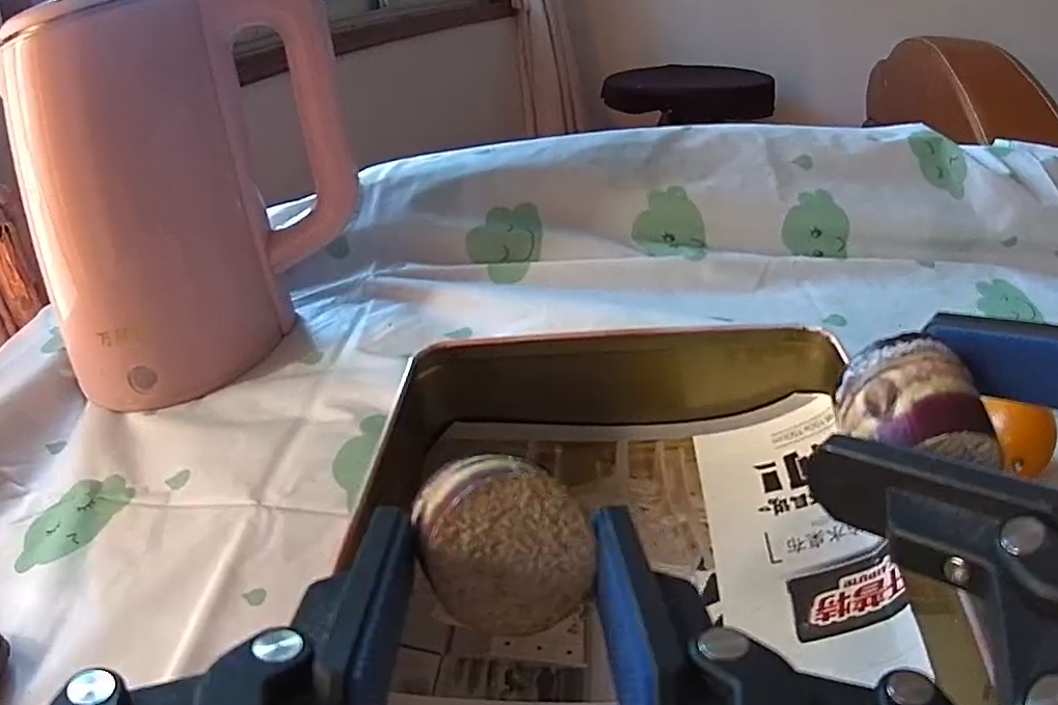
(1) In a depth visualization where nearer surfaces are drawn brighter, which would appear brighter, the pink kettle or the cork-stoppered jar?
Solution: the cork-stoppered jar
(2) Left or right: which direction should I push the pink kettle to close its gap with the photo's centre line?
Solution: right
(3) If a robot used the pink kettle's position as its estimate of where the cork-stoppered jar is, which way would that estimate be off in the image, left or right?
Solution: left
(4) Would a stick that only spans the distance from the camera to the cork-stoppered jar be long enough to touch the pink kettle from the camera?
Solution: no
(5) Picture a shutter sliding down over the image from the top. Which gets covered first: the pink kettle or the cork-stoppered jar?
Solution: the pink kettle
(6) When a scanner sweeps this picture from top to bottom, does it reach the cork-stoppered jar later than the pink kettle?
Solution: yes
